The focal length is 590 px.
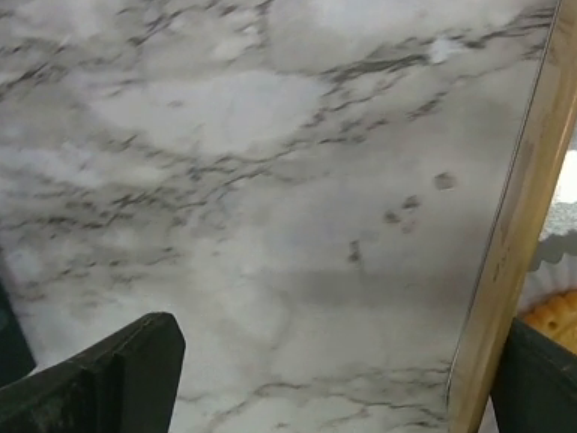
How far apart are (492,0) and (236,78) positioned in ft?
0.253

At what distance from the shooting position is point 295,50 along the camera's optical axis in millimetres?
176

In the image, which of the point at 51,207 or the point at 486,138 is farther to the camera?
the point at 51,207

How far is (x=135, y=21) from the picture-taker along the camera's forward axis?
18.7cm

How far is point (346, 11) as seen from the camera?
0.169m

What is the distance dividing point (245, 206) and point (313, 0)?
0.214 feet

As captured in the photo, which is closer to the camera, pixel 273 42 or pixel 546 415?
pixel 546 415

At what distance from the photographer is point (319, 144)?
180 millimetres

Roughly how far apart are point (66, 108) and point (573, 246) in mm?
164

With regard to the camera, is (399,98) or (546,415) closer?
(546,415)

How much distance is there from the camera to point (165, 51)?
0.614ft

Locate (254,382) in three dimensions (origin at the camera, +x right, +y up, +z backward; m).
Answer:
(-0.012, -0.058, -0.205)

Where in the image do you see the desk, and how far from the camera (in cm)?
(240,111), 18.4 cm

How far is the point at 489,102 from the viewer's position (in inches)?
6.43

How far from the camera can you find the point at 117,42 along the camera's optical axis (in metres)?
0.191

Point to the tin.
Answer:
(534,216)

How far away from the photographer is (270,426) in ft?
0.680

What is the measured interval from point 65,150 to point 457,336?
0.143 m

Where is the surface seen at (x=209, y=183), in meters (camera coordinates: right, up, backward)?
(-0.025, 0.010, -0.193)
